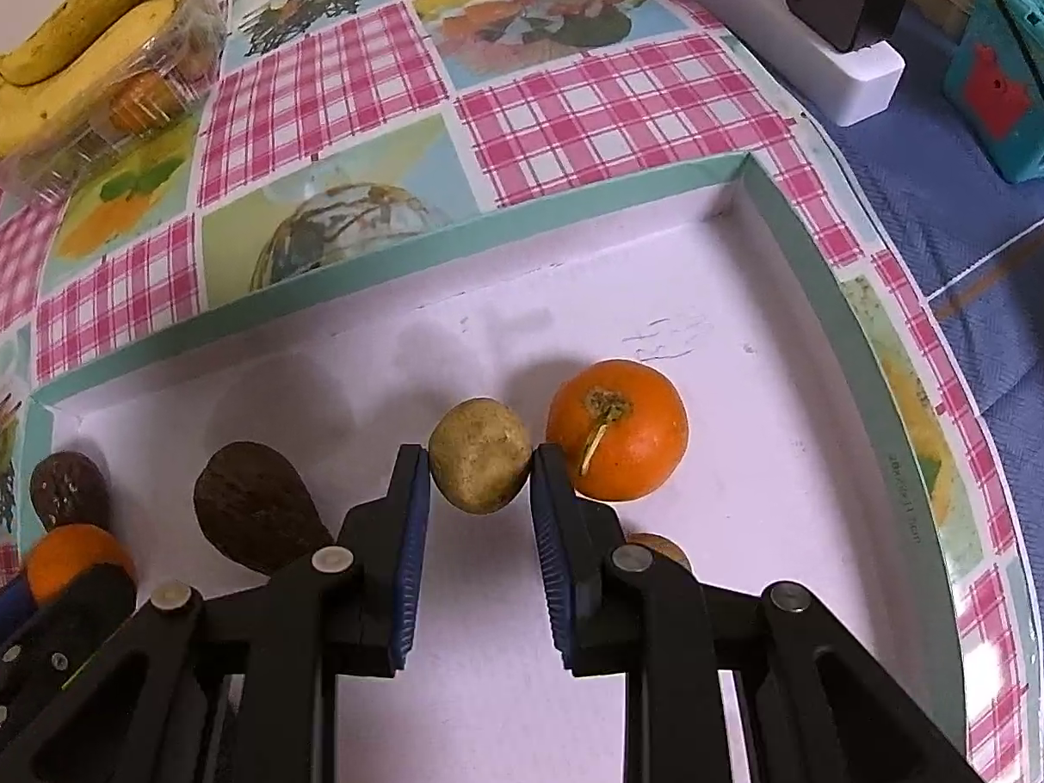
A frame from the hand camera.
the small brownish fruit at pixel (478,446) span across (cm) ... 2.4
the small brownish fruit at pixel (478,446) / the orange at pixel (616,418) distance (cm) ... 3.3
